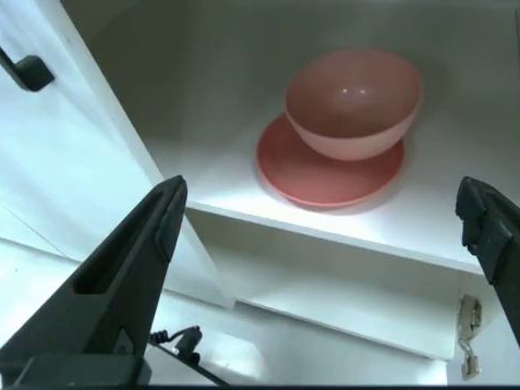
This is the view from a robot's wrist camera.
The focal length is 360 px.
Left/right direction to push the bowl at pixel (352, 98) to the black door handle at pixel (28, 71): left.
The depth of the black door handle at pixel (28, 71) relative to the pink plate at pixel (316, 180), from the camera's perspective: closer.
the bowl at pixel (352, 98) is the destination; in depth from the camera, the black door handle at pixel (28, 71) goes farther
The side of the image the pink plate at pixel (316, 180) must move toward to reach the black door handle at pixel (28, 71) is the left.
The answer for where the pink plate at pixel (316, 180) is vertically in the image relative to the bowl at pixel (352, 98) is down.
The answer for where the pink plate at pixel (316, 180) is vertically in the image relative to the black door handle at pixel (28, 71) is down.
